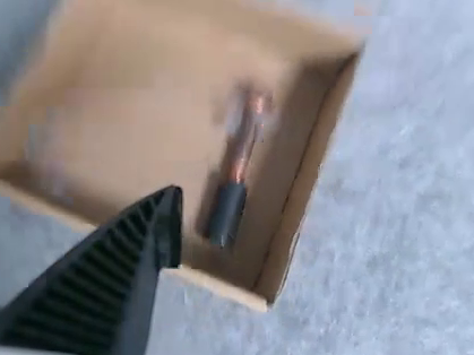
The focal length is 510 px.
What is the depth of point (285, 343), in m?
0.279
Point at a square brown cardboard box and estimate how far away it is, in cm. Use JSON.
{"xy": [147, 49], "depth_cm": 32.4}
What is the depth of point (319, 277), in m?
0.293
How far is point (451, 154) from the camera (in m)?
0.324
